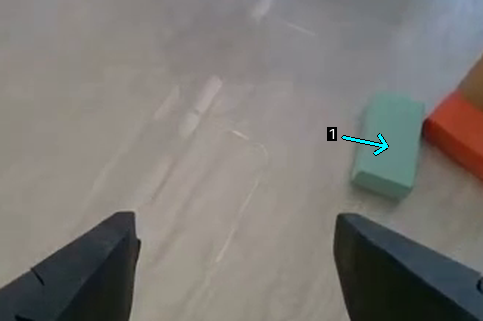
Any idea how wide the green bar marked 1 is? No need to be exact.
0.03 meters.

